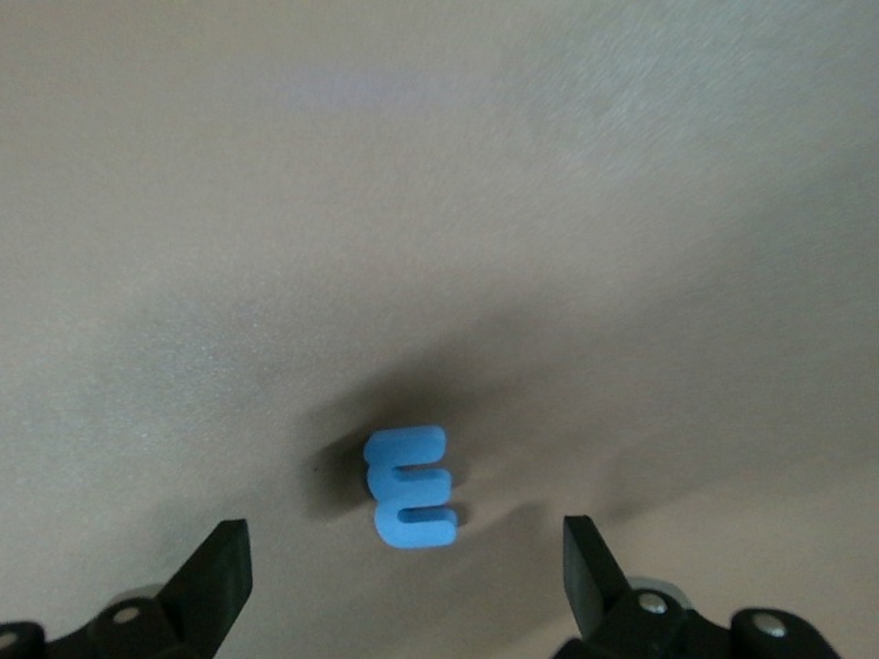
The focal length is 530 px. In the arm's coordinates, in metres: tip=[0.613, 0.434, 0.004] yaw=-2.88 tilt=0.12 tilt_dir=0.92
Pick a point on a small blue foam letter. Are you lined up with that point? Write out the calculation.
Small blue foam letter: pixel (414, 521)
Where the gripper would land: (407, 525)
Error right in the picture ≈ 0.003 m
Error up in the picture ≈ 0.003 m
Picture right, in the arm's axes = (cos(yaw), sin(yaw)) = (cos(-2.88), sin(-2.88)) = (-0.966, -0.259)
Picture up, in the arm's axes = (-sin(yaw), cos(yaw)) = (0.259, -0.966)
Move = error right · picture right + error up · picture up = 0.003 · (-0.966, -0.259) + 0.003 · (0.259, -0.966) = (-0.002, -0.004) m
New position = tip + move = (0.613, 0.434) + (-0.002, -0.004) = (0.611, 0.430) m
Distance to move = √((-0.002)² + (-0.004)²) = 0.004 m
Lined up (within 0.02 m)? 0.004 < 0.02, so yes
